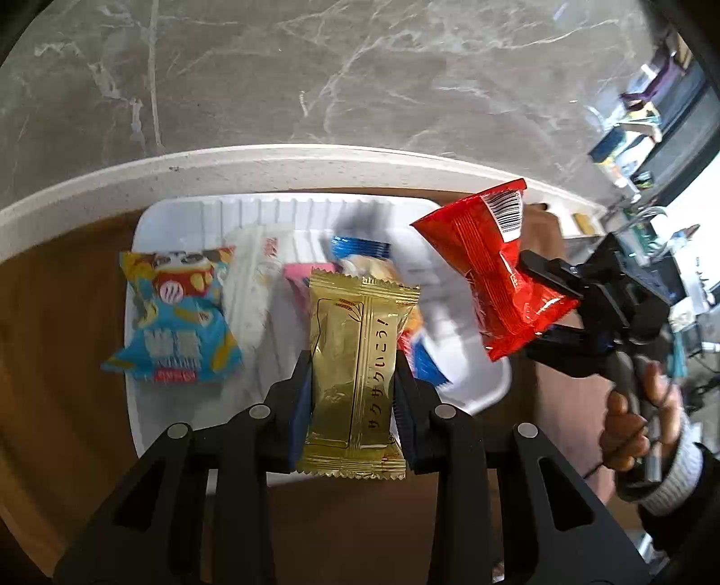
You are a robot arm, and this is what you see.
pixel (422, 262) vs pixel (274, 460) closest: pixel (274, 460)
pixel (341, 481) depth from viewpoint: 16.3 cm
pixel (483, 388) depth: 21.0 cm
